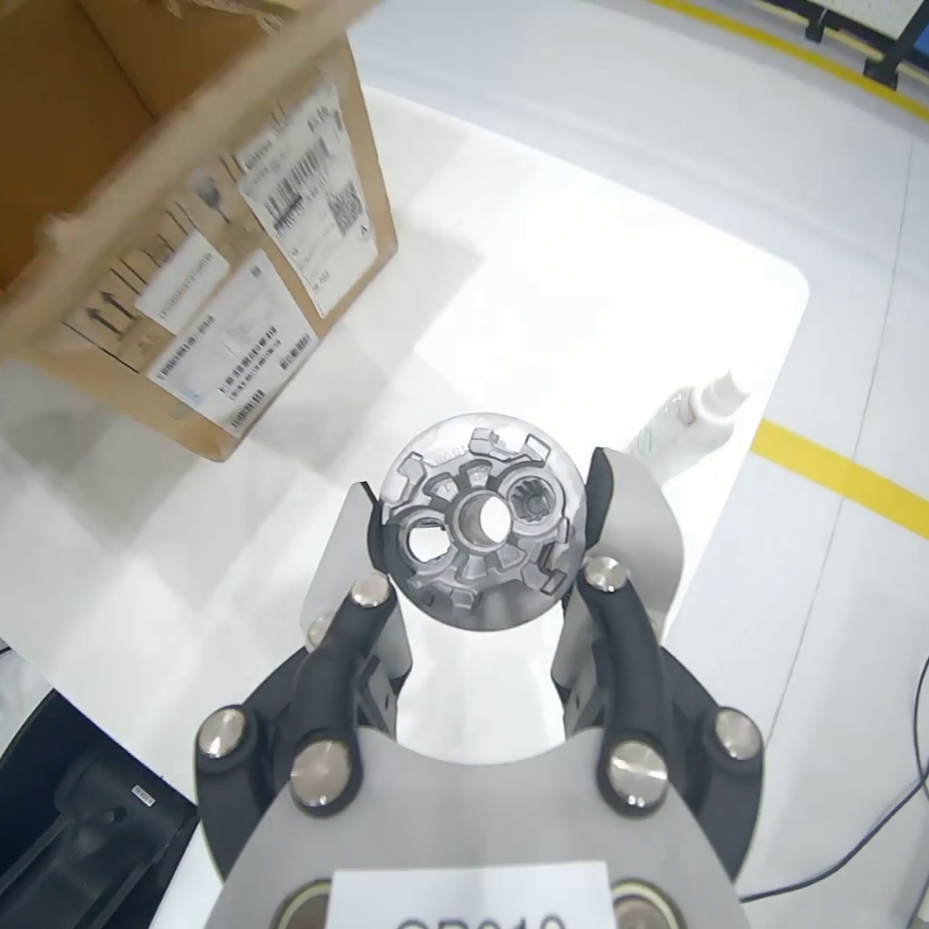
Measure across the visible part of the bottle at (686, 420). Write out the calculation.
True span ≈ 3.6 cm
Endpoints: (666, 400), (715, 449)
Span in the image = √((715 - 666)² + (449 - 400)²) = 69 px
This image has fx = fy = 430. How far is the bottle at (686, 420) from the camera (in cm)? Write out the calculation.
Distance = focal length · true span / span in the image = 430 · 3.6 / 69 = 22.4 cm
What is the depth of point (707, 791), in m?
0.063
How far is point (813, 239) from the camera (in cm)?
122.7
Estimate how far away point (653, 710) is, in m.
0.067
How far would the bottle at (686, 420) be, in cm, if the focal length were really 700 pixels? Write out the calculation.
Distance = focal length · true span / span in the image = 700 · 3.6 / 69 = 36.5 cm
